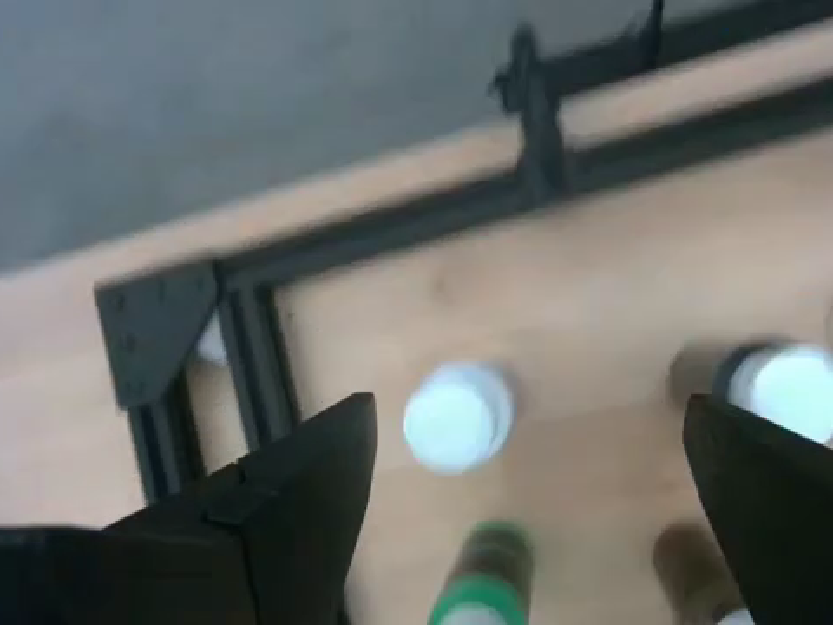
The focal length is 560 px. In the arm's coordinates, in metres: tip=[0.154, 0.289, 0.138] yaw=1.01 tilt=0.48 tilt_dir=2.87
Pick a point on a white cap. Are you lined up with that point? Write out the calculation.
White cap: pixel (460, 405)
Going straight down, the gripper lands at: (566, 394)
Gap right in the picture ~ -0.026 m
Gap up in the picture ~ 0.000 m
Picture right, in the arm's axes = (cos(yaw), sin(yaw)) = (cos(1.01), sin(1.01)) = (0.532, 0.847)
Picture up, in the arm's axes = (-sin(yaw), cos(yaw)) = (-0.847, 0.532)
Move = gap right * picture right + gap up * picture up = -0.026 * (0.532, 0.847) + 0.000 * (-0.847, 0.532) = (-0.014, -0.022) m
New position = tip + move = (0.154, 0.289) + (-0.014, -0.022) = (0.140, 0.267) m
Length of the move = sqrt((-0.014)**2 + (-0.022)**2) = 0.026 m
Lined up (within 0.02 m)? 0.026 >= 0.02, so no
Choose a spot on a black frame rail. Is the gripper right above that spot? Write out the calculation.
Black frame rail: pixel (155, 306)
Going straight down, the gripper lands at: (566, 394)
Gap right in the picture ~ -0.185 m
Gap up in the picture ~ 0.041 m
Picture right, in the arm's axes = (cos(yaw), sin(yaw)) = (cos(1.01), sin(1.01)) = (0.532, 0.847)
Picture up, in the arm's axes = (-sin(yaw), cos(yaw)) = (-0.847, 0.532)
Move = gap right * picture right + gap up * picture up = -0.185 * (0.532, 0.847) + 0.041 * (-0.847, 0.532) = (-0.133, -0.135) m
New position = tip + move = (0.154, 0.289) + (-0.133, -0.135) = (0.021, 0.154) m
Length of the move = sqrt((-0.133)**2 + (-0.135)**2) = 0.190 m
Lined up (within 0.02 m)? 0.190 >= 0.02, so no
